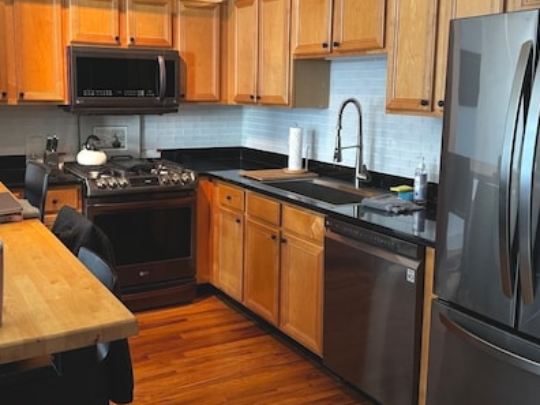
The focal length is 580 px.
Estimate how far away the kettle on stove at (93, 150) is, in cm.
397.5
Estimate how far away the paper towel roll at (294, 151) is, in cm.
395.3
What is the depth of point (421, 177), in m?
2.906
